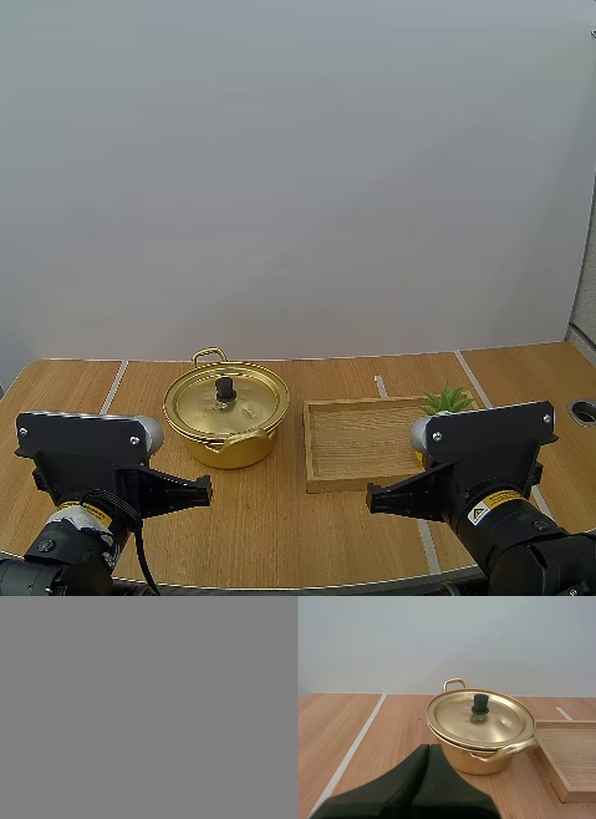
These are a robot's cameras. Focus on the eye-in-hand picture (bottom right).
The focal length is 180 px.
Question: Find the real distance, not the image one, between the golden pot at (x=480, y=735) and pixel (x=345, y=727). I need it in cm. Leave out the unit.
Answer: 27.9

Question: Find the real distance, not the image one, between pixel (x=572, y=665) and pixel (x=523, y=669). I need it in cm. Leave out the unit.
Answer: 12.6

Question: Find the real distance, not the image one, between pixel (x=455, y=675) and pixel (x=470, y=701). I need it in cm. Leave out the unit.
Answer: 16.4

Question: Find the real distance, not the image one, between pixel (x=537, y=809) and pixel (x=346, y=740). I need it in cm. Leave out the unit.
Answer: 32.6

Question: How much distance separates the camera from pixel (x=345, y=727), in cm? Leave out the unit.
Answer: 36.5

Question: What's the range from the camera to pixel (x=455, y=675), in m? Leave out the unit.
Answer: 0.473

